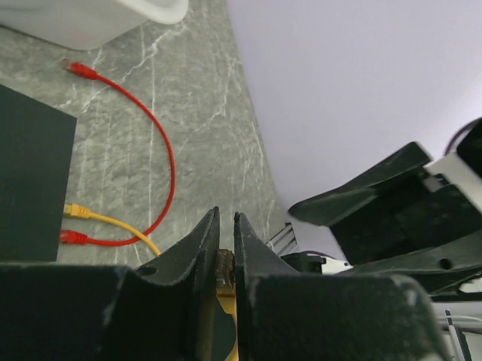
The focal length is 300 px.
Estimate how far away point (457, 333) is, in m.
0.647
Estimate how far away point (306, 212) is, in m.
0.217
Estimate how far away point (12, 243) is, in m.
0.253
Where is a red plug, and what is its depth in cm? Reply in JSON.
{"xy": [72, 237], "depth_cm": 30.5}
